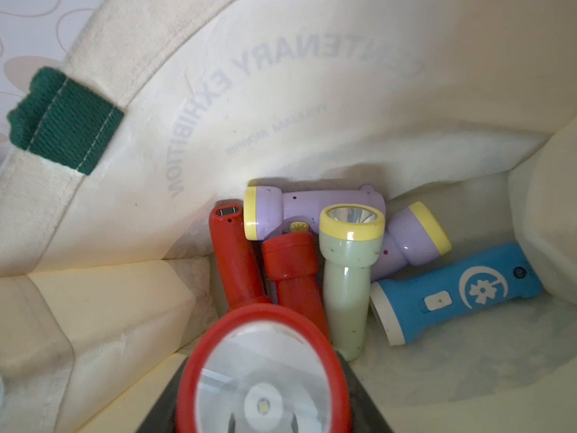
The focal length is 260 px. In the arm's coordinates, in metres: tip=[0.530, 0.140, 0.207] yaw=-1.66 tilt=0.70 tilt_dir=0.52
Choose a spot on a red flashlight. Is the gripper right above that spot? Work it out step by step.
Red flashlight: pixel (237, 267)
Where the gripper would land: (330, 306)
Error right in the picture ~ -0.080 m
Error up in the picture ~ 0.025 m
Picture right, in the arm's axes = (cos(yaw), sin(yaw)) = (cos(-1.66), sin(-1.66)) = (-0.089, -0.996)
Picture up, in the arm's axes = (-sin(yaw), cos(yaw)) = (0.996, -0.089)
Move = error right * picture right + error up * picture up = -0.080 * (-0.089, -0.996) + 0.025 * (0.996, -0.089) = (0.032, 0.077) m
Target = tip + move = (0.530, 0.140) + (0.032, 0.077) = (0.562, 0.217) m
Length of the move = sqrt(0.032**2 + 0.077**2) = 0.083 m
Lined up (within 0.02 m)? 0.083 >= 0.02, so no
